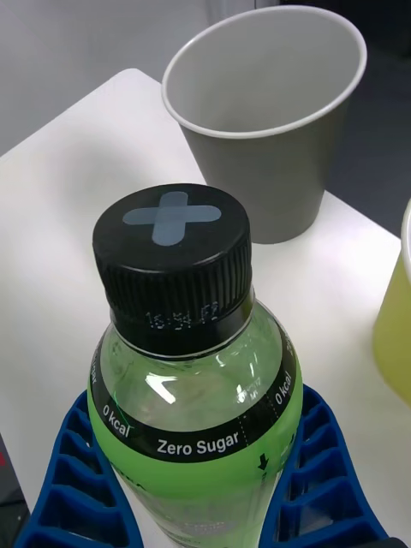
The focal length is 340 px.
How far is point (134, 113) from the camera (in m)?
0.733
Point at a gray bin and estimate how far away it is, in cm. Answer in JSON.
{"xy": [265, 145], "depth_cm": 31.1}
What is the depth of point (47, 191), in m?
0.685
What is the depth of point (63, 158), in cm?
72.1
